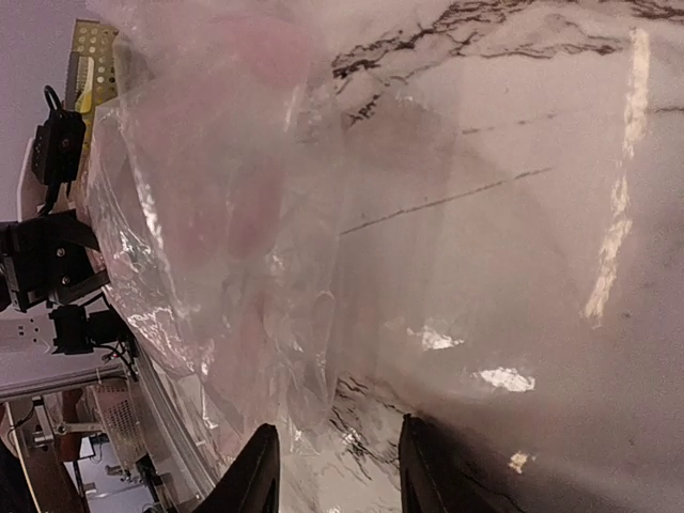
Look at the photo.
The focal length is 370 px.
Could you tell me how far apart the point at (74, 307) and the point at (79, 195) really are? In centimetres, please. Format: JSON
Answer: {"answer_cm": 43.3}
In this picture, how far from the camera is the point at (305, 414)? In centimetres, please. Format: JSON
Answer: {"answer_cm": 13.6}
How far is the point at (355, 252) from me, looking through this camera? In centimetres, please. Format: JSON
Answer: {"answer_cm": 10.5}
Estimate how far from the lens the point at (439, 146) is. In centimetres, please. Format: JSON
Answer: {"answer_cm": 7.8}
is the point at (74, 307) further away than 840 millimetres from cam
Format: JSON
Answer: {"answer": false}
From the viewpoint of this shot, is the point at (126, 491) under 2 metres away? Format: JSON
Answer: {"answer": false}
